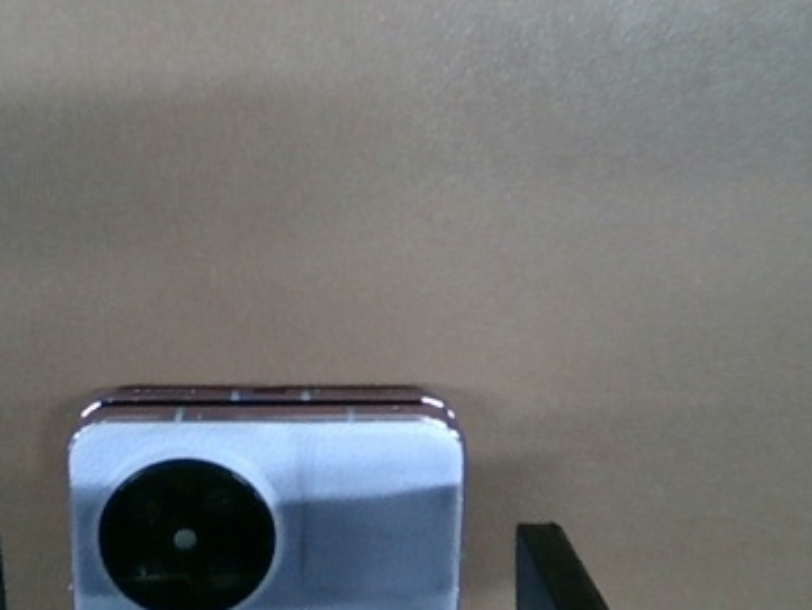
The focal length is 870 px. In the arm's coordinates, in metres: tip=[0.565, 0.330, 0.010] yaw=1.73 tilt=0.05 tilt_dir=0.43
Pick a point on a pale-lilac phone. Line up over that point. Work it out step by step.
Pale-lilac phone: pixel (268, 584)
Spot straight below the gripper: (260, 541)
Gap right in the image ≈ 0.001 m
Gap up in the image ≈ -0.004 m
Image right, in the arm's axes = (cos(yaw), sin(yaw)) = (cos(1.73), sin(1.73)) = (-0.159, 0.987)
Image up, in the arm's axes = (-sin(yaw), cos(yaw)) = (-0.987, -0.159)
Move = gap right · image right + gap up · image up = 0.001 · (-0.159, 0.987) + (-0.004) · (-0.987, -0.159) = (0.004, 0.002) m
New position = tip + move = (0.565, 0.330) + (0.004, 0.002) = (0.569, 0.332) m
Distance to move = √(0.004² + 0.002²) = 0.004 m
Lined up before the move (within 0.02 m)? 0.004 < 0.02, so yes
